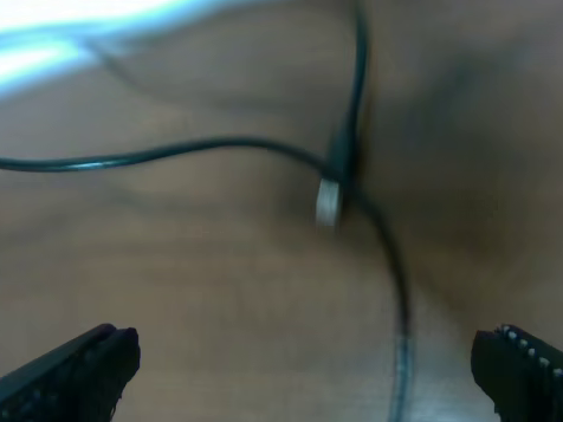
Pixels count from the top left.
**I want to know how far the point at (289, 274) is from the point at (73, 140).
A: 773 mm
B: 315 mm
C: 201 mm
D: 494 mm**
C

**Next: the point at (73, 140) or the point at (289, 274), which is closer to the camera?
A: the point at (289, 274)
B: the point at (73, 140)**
A

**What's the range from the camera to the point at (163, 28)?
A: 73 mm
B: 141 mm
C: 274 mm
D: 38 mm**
C

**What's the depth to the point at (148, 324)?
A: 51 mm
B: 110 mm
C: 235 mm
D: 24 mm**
C

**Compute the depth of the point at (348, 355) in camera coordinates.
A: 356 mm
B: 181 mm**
B

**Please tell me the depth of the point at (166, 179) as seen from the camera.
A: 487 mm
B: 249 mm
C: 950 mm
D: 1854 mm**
B

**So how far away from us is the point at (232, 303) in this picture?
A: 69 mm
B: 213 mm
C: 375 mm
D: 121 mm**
B

